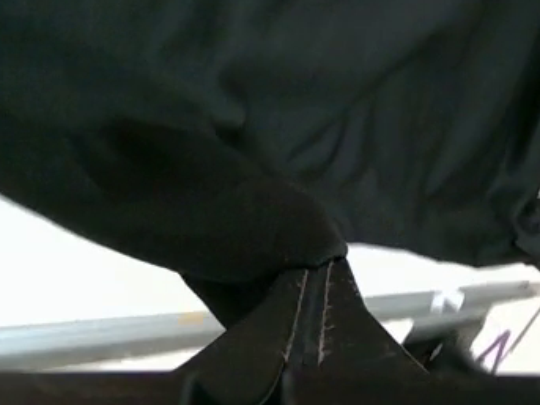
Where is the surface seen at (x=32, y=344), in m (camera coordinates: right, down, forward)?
(-0.103, 0.062, 0.282)

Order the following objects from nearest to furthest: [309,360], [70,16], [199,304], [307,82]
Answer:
[309,360] < [70,16] < [307,82] < [199,304]

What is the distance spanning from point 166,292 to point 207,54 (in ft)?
0.417

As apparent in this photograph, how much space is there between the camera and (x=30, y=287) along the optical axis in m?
0.263

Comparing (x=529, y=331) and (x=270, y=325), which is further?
(x=529, y=331)

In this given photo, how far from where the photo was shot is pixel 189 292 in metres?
0.331

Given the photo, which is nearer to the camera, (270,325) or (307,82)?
(270,325)

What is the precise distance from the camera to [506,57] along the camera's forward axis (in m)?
0.385

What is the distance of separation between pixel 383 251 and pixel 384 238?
0.070 feet

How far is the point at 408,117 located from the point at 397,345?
290mm

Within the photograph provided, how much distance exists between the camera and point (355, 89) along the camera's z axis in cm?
31.2

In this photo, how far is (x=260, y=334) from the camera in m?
0.094

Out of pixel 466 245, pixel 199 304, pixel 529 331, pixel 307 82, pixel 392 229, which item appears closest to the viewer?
pixel 307 82

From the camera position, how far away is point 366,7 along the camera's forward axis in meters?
0.288

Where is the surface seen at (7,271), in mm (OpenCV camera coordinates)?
(-100, 27, 251)

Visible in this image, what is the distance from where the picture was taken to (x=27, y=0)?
20.2 cm

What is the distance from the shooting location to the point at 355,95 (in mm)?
315

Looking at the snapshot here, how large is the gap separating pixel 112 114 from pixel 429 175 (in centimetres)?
24.2

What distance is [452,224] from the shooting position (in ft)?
1.535

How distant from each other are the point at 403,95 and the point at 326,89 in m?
0.068

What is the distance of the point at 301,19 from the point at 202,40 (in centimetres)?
4.9

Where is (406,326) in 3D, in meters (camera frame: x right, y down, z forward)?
(0.128, 0.116, 0.565)

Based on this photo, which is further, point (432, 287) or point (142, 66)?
point (432, 287)
